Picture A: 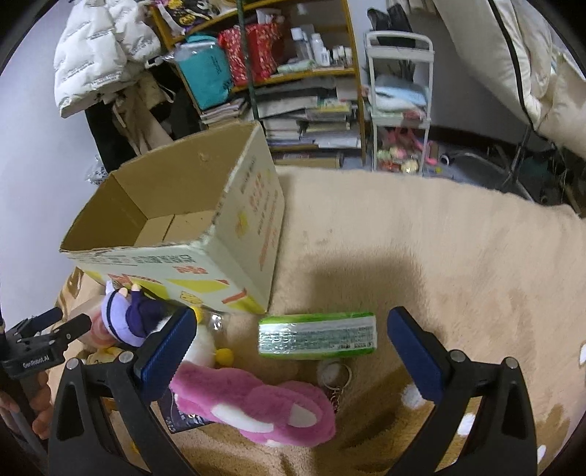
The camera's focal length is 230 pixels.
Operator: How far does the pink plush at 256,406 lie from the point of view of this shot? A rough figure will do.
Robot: 105 mm
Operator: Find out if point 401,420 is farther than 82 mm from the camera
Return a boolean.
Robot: True
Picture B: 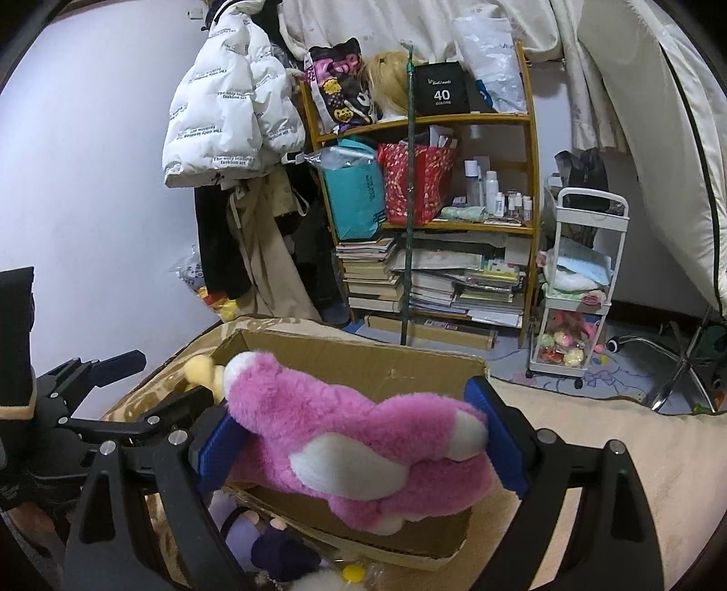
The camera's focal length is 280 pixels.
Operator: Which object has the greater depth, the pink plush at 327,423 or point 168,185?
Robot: Point 168,185
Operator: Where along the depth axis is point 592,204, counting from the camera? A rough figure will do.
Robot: 437 mm
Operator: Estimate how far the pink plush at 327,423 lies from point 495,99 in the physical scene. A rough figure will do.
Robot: 829 mm
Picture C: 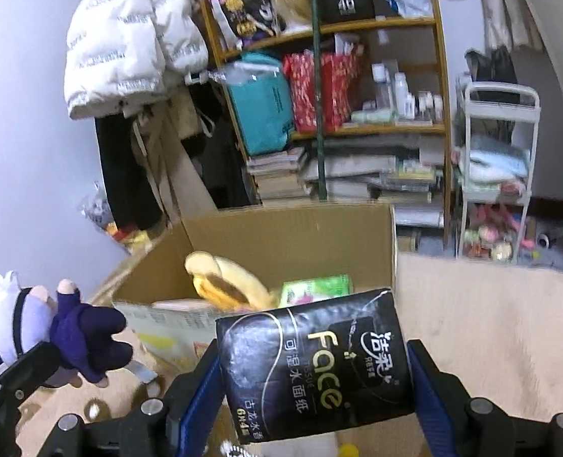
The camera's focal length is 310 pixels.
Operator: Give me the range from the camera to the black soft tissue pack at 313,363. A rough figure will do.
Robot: 93 mm
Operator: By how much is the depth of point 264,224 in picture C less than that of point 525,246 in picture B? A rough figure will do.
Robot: 424 mm
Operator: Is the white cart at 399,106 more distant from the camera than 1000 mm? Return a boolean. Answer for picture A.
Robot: False
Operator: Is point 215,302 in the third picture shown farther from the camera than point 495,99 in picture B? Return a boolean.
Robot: False
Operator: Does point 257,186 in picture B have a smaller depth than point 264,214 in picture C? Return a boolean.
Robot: False
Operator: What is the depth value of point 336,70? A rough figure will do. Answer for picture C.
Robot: 808 mm
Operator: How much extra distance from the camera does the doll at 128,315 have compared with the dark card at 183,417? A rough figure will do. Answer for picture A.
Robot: 33 mm
